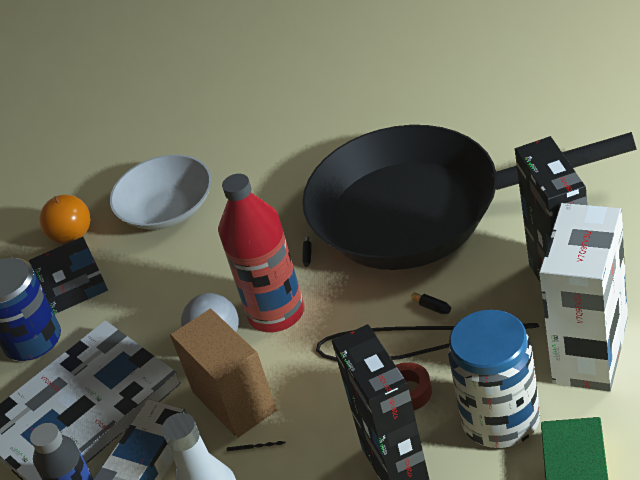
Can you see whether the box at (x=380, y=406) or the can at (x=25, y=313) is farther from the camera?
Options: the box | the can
the can
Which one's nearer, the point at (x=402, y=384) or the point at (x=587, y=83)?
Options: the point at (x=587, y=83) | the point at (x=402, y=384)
the point at (x=402, y=384)
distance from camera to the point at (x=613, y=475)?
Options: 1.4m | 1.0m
1.4m
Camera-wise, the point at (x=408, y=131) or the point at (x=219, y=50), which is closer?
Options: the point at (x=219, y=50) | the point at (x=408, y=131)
the point at (x=408, y=131)
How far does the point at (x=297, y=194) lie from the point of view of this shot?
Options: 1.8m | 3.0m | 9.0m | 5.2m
1.8m
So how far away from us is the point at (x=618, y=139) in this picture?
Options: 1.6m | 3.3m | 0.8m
1.6m
